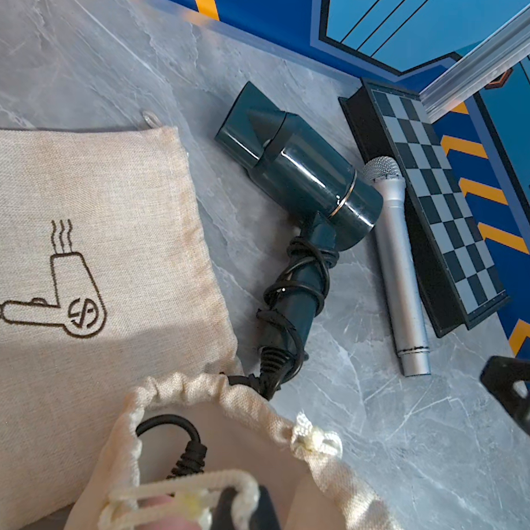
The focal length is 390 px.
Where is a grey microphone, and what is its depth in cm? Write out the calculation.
Location: (398, 265)
Edges: (379, 156), (420, 375)
Size in pixels = sqrt((420 - 379)**2 + (375 - 156)**2) = 223 px
Real size ~ 23.1 cm
Distance = focal length * real size / size in pixels = 390 * 23.1 / 223 = 40.4 cm
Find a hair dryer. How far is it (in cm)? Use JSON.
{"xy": [304, 168], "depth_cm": 32.8}
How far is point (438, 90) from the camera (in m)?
0.689
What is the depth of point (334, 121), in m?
0.492
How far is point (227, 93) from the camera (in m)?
0.385
